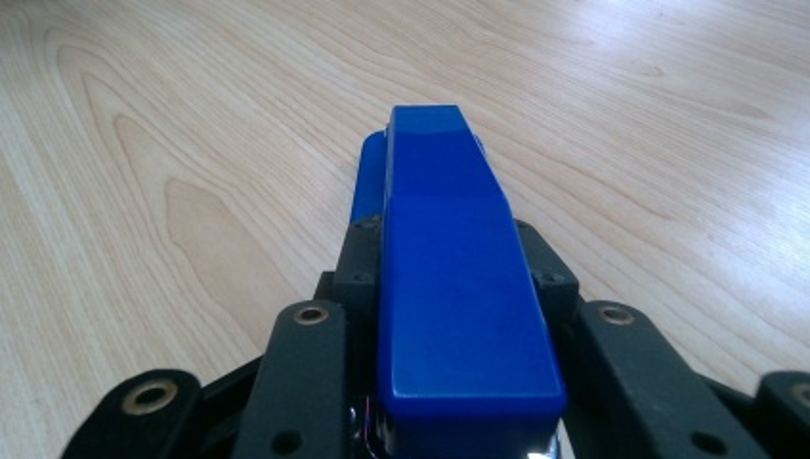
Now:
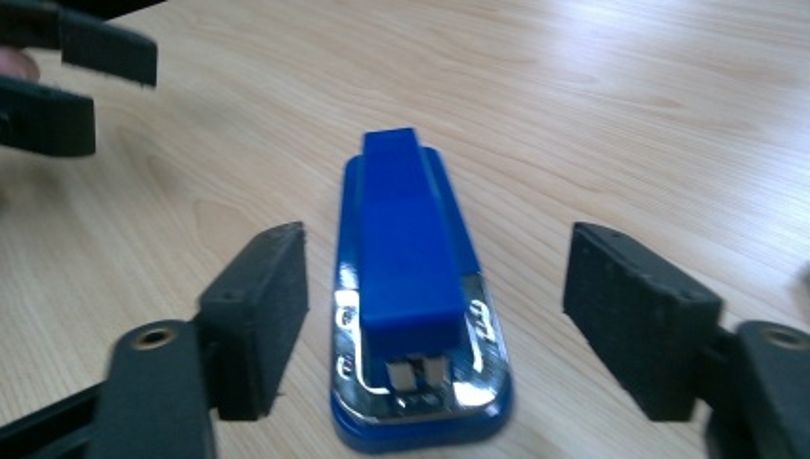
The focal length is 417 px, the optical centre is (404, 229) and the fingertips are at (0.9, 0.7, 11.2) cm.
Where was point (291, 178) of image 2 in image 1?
[289, 162]
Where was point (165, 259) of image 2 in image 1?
[120, 254]
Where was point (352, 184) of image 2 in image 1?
[374, 173]
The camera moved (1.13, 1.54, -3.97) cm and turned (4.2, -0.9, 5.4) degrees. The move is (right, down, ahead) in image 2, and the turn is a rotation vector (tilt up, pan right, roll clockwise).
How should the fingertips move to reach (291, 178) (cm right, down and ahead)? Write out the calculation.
Match in image 1: (289, 162)
Lens distortion: small
Without the rotation = (289, 162) rotated by (-4.2, 0.9, -5.4) degrees = (293, 204)
Parallax in y = 204 − 178 = 26 px
Pixels from centre = 204 − 229 = -25 px
Depth = (focal length × move down − pixels from centre × move ahead) / parallax = (417 × 1.54 − (-25) × (-3.97)) / 26 = (642.18 − 99.25) / 26 = 542.93 / 26 = 20.9 cm
Right of the camera = (x − centre x) × depth / focal length = (291 − 404) × 20.9 / 417 = -5.7 cm
Down from the camera = (y − centre y) × depth / focal length = (178 − 229) × 20.9 / 417 = -2.6 cm
From the fingertips = (right, down, depth) − fingertips = (-5.7, -2.6, 20.9) − (0.9, 0.7, 11.2) = (-6.6, -3.3, 9.7) cm
Between the fingers? no
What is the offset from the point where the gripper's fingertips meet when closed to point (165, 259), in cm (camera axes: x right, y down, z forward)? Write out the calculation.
Match in image 1: (120, 254)
Lens distortion: small
Without the rotation = (120, 254) rotated by (-4.2, 0.9, -5.4) degrees = (132, 311)
Parallax in y = 311 − 259 = 52 px
Pixels from centre = 311 − 229 = 82 px
Depth = (focal length × move down − pixels from centre × move ahead) / parallax = (417 × 1.54 − 82 × (-3.97)) / 52 = (642.18 − (-325.54)) / 52 = 967.72 / 52 = 18.6 cm
Right of the camera = (x − centre x) × depth / focal length = (165 − 404) × 18.6 / 417 = -10.7 cm
Down from the camera = (y − centre y) × depth / focal length = (259 − 229) × 18.6 / 417 = 1.3 cm
From the fingertips = (right, down, depth) − fingertips = (-10.7, 1.3, 18.6) − (0.9, 0.7, 11.2) = (-11.6, 0.6, 7.4) cm
Between the fingers? no
